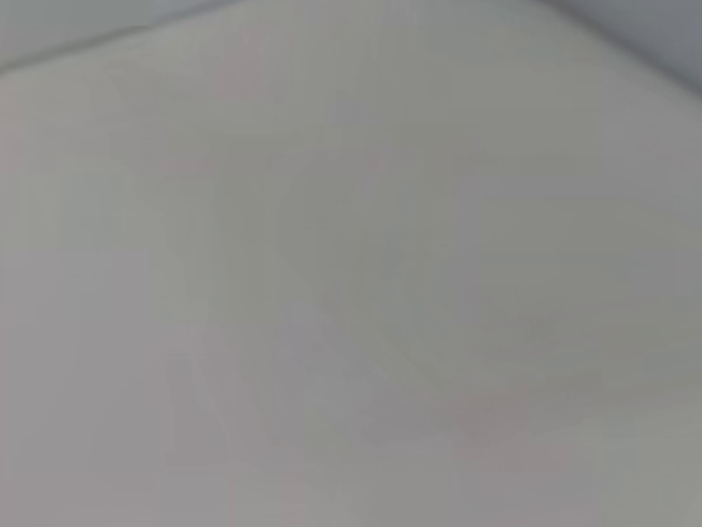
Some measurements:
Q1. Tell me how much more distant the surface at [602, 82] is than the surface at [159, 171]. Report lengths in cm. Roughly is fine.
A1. Around 22 cm.

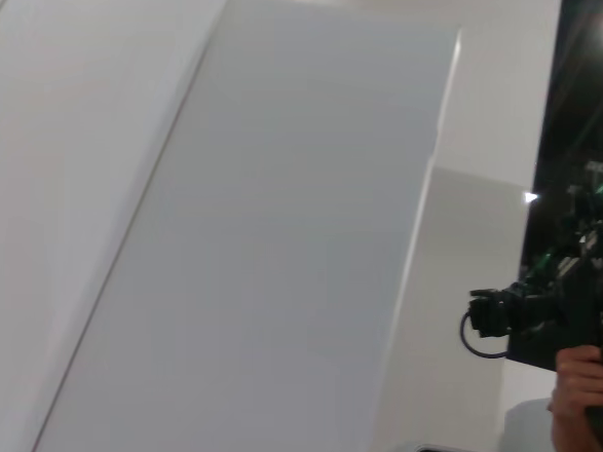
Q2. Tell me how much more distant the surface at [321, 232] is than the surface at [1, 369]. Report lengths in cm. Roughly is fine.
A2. Around 19 cm.

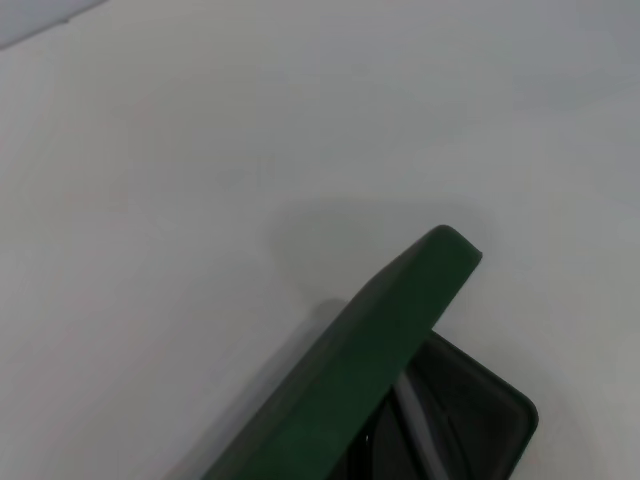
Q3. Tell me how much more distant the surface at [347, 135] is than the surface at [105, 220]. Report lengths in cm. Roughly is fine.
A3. Around 4 cm.

